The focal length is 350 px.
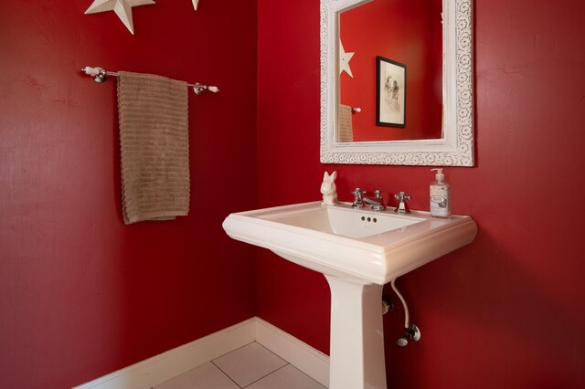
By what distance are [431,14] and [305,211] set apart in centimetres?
82

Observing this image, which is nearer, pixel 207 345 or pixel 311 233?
pixel 311 233

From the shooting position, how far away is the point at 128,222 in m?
1.48

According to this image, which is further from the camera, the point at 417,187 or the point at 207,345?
the point at 207,345

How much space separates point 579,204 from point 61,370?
6.21 feet

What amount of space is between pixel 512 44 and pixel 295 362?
1.64 metres

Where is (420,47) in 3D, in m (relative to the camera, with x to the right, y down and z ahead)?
(0.45, -0.53, 1.24)

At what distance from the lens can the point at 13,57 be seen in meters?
1.24

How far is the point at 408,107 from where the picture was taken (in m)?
1.29

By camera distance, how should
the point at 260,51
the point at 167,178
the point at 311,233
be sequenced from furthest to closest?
the point at 260,51
the point at 167,178
the point at 311,233

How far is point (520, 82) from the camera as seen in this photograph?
1027mm

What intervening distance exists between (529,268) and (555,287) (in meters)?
0.08

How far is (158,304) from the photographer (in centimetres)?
166

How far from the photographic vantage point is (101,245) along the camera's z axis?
1476mm

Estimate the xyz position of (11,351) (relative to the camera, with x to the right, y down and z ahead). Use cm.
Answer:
(-104, 58, 129)

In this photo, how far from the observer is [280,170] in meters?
1.84

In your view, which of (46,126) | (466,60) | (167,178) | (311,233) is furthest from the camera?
(167,178)

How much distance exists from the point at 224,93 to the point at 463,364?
62.4 inches

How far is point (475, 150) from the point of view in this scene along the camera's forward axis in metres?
1.12

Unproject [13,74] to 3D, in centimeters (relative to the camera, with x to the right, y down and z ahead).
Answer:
(-100, -43, 125)

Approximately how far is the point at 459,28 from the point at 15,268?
5.79 ft

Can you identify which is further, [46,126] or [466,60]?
[46,126]

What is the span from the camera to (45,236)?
134cm
